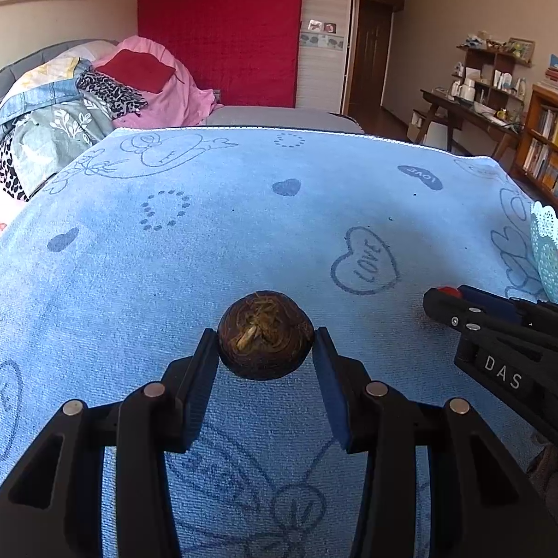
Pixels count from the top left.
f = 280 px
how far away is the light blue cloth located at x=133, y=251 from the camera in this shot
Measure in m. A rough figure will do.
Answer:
approx. 0.21 m
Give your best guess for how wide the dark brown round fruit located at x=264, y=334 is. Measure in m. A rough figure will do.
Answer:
approx. 0.04 m
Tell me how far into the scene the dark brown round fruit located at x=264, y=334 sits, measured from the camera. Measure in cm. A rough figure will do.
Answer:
approx. 11 cm
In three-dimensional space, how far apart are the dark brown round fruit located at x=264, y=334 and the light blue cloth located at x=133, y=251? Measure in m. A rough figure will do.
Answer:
approx. 0.15 m
